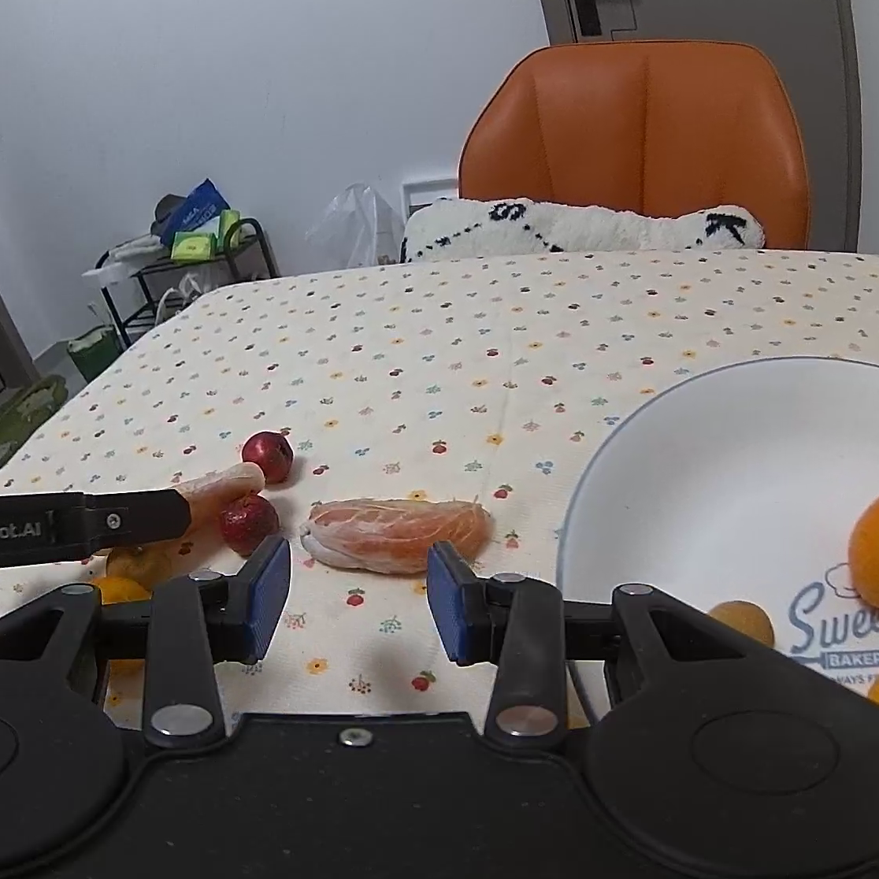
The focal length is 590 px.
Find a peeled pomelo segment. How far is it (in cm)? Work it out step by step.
Position in the image: (380, 535)
Endpoints: (394, 573), (397, 499)
Span in pixels = √((397 - 394)² + (573 - 499)²) = 74 px
Physical span ≈ 2.7 cm
Distance from the camera = focal length · physical span / span in pixels = 590 · 2.7 / 74 = 21.5 cm
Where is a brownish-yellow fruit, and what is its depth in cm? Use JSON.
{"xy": [752, 617], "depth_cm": 12.2}
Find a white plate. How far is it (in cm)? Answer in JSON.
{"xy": [739, 482], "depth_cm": 18.4}
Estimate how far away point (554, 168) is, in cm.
70.5
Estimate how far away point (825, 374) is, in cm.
18.0
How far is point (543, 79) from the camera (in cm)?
67.4
